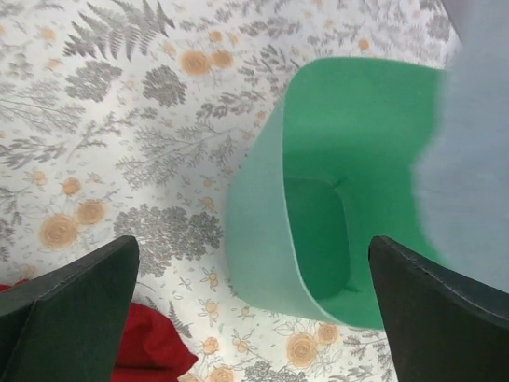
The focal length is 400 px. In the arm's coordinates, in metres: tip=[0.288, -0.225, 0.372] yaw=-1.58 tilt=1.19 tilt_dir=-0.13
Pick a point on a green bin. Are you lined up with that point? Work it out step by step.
Green bin: at (322, 196)
Spot straight below the gripper: (169, 290)
Error right in the picture ≈ 0.201 m
Error up in the picture ≈ 0.132 m
Picture right, in the arm's axes = (cos(yaw), sin(yaw)) = (cos(-1.58), sin(-1.58)) = (-0.009, -1.000)
Picture up, in the arm's axes = (-sin(yaw), cos(yaw)) = (1.000, -0.009)
Move = error right · picture right + error up · picture up = 0.201 · (-0.009, -1.000) + 0.132 · (1.000, -0.009) = (0.130, -0.202) m
Target = tip + move = (0.288, -0.225) + (0.130, -0.202) = (0.418, -0.427) m
Length of the move = √(0.130² + (-0.202)²) = 0.240 m
Lined up (within 0.02 m)? 0.240 ≥ 0.02, so no
